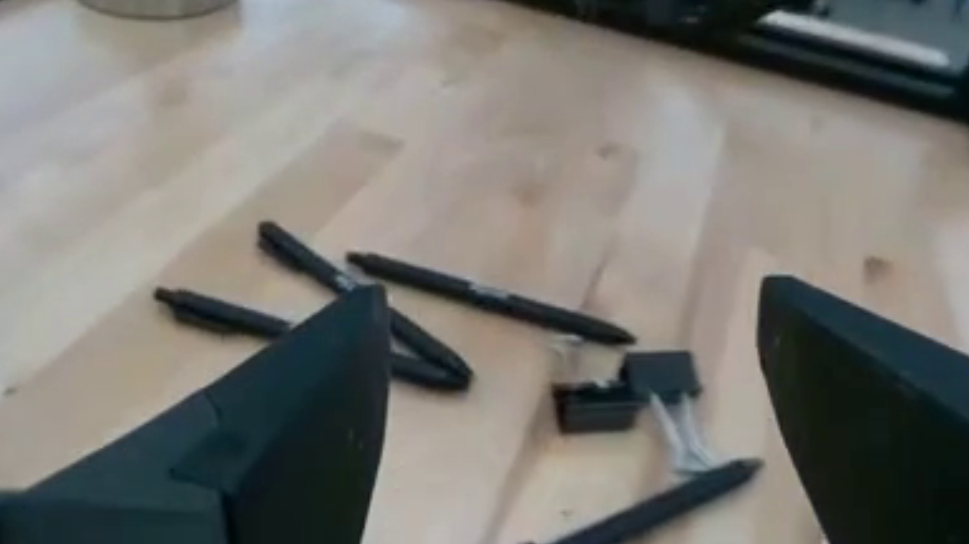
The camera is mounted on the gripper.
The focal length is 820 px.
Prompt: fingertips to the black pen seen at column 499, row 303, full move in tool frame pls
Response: 0.8 cm to the left, then 13.8 cm down, then 24.4 cm forward

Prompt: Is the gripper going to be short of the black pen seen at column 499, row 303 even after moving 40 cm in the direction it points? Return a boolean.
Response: False

